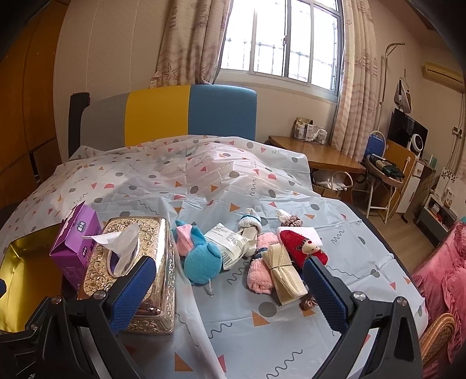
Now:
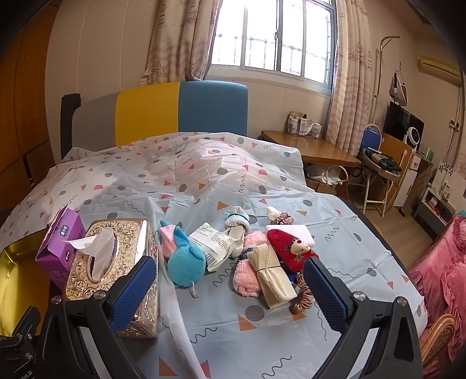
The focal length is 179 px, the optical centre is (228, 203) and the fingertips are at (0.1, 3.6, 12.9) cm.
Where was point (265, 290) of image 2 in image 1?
[278, 287]
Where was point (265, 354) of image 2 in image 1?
[277, 349]
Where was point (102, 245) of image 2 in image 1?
[129, 241]
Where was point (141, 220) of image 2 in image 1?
[160, 218]
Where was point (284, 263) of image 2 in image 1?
[295, 262]
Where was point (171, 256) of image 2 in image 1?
[189, 254]
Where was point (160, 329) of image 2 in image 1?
[177, 325]
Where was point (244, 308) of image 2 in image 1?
[257, 304]
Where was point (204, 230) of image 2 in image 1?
[218, 230]
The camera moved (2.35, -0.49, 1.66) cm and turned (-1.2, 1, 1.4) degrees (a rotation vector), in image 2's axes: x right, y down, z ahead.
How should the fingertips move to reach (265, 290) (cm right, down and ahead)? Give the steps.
In image 1: (278, 287)
Lens distortion: too large to triangulate
Estimated depth ≈ 25.1 cm
Right of the camera ≈ 5.7 cm
Down from the camera ≈ 13.5 cm
Offset = (right, down, depth) − fingertips = (5.7, 13.5, 25.1) − (0.1, 3.6, 12.9) = (5.6, 9.9, 12.2) cm
Would closing now pinch that exact spot? no
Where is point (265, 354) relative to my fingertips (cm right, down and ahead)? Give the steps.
In image 1: (277, 349)
Lens distortion: too large to triangulate
Estimated depth ≈ 18.4 cm
Right of the camera ≈ 5.2 cm
Down from the camera ≈ 21.7 cm
Offset = (right, down, depth) − fingertips = (5.2, 21.7, 18.4) − (0.1, 3.6, 12.9) = (5.1, 18.1, 5.5) cm
Would closing now pinch that exact spot? no
